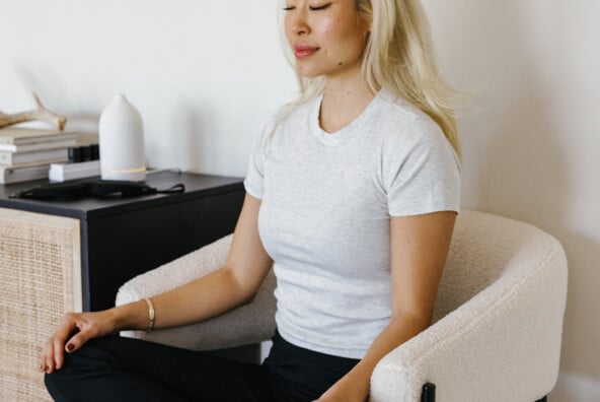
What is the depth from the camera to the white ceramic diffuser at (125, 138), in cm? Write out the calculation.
Edge pixels: (118, 94), (124, 180)
Physical size across the view ≈ 20.0 cm
Size in the image = sqrt((124 - 118)^2 + (180 - 94)^2) = 86 px
Focal length ≈ 840 px
Distance from the camera = focal length * physical size / size in the image = 840 * 20.0 / 86 = 195.3 cm
